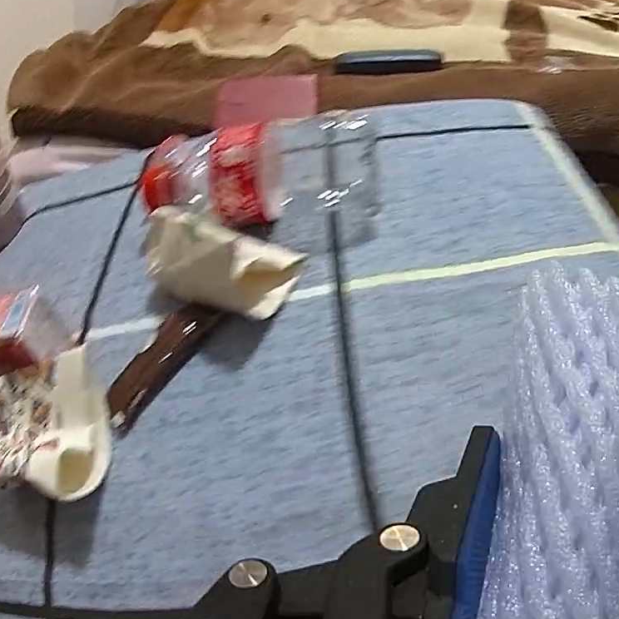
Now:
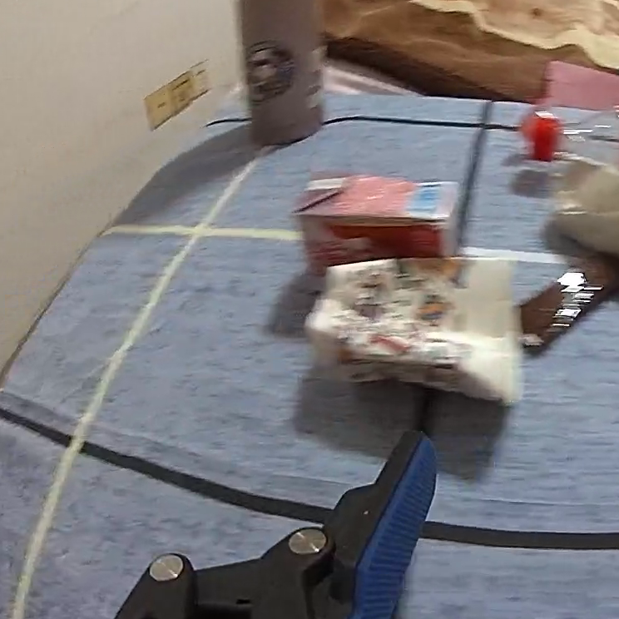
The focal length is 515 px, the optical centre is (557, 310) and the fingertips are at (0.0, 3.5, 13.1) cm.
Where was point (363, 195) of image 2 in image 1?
out of view
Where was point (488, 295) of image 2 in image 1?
[75, 387]
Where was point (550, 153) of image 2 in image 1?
[163, 204]
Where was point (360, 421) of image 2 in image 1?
[18, 523]
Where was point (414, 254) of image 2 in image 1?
[18, 366]
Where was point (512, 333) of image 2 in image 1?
[103, 417]
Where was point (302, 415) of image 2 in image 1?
out of view
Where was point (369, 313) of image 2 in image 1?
[2, 428]
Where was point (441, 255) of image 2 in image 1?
[34, 361]
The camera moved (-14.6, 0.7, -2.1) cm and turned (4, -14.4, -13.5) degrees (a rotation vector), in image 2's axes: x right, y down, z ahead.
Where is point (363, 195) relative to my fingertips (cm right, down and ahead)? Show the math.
Same point in image 1: out of view, so can't triangulate
Depth ≈ 21.0 cm
Right of the camera ≈ -8.5 cm
Down from the camera ≈ -5.1 cm
Offset = (right, down, depth) - fingertips = (-8.5, -5.1, 21.0) - (0.0, 3.5, 13.1) = (-8.5, -8.6, 7.9) cm
Is that point where the fingertips would close? no
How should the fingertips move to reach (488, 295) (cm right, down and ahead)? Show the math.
Same point in image 1: (75, 387)
Lens distortion: too large to triangulate
Depth ≈ 22.0 cm
Right of the camera = (x - centre x) · depth / focal length = (488 - 557) · 22.0 / 515 = -2.9 cm
Down from the camera = (y - centre y) · depth / focal length = (295 - 310) · 22.0 / 515 = -0.6 cm
Offset = (right, down, depth) - fingertips = (-2.9, -0.6, 22.0) - (0.0, 3.5, 13.1) = (-2.9, -4.1, 8.9) cm
Is that point where the fingertips would close? no
